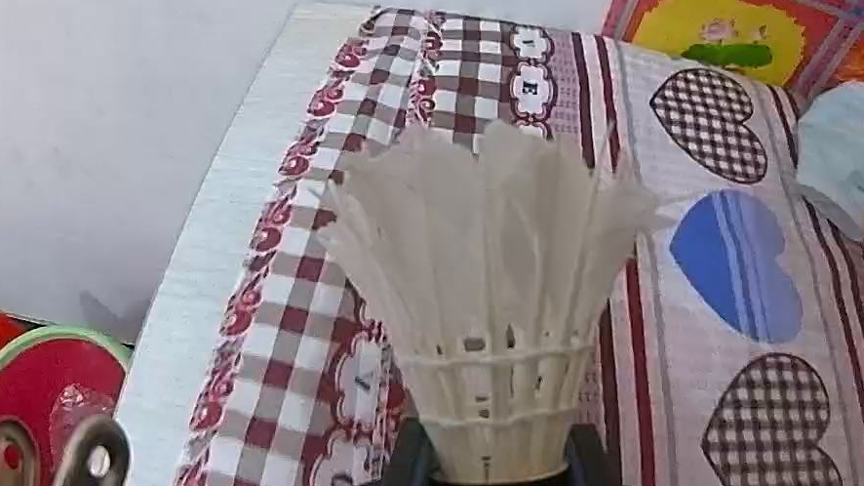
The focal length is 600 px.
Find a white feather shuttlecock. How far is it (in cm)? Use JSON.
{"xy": [487, 263], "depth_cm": 9.7}
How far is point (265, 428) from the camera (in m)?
0.197
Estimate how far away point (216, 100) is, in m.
0.405
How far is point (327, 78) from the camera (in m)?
0.286
